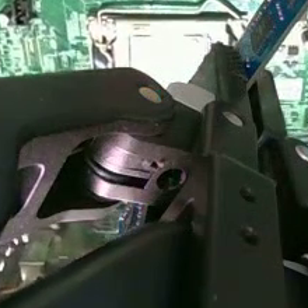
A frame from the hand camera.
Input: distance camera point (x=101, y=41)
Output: 25.9 cm
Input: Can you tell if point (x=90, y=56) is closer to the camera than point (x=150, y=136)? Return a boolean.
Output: false
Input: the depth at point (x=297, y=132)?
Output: 27.8 cm
